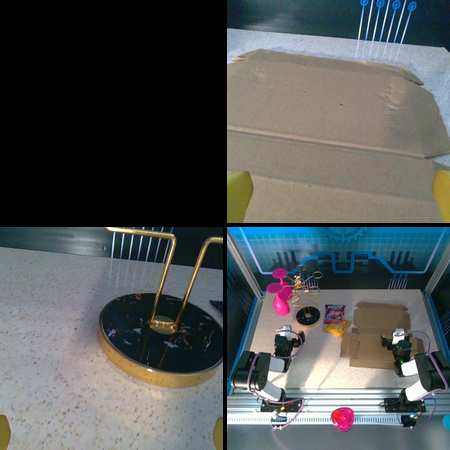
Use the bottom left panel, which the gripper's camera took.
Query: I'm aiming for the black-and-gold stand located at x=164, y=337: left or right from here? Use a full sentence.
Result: For alignment with the black-and-gold stand located at x=164, y=337, the direction of travel is right.
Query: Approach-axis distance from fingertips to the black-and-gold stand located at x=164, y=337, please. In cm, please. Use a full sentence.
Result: To be level with the black-and-gold stand located at x=164, y=337, the gripper must still advance 14.8 cm.
